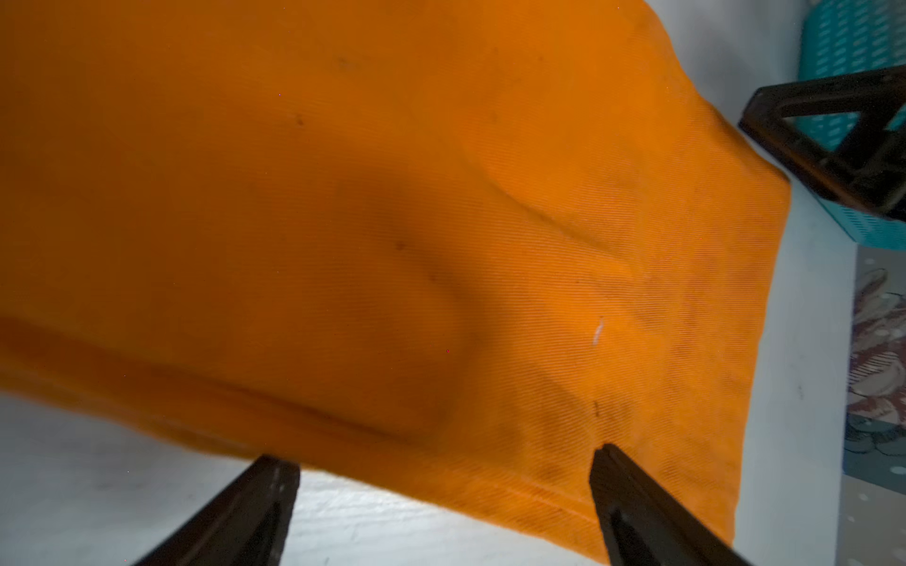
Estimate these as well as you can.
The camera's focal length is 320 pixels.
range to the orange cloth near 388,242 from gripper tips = 6.8 centimeters
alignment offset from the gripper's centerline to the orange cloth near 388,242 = 2.1 centimeters to the left / 4.7 centimeters up
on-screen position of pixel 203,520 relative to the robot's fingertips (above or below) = below
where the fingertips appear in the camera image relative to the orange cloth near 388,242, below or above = below
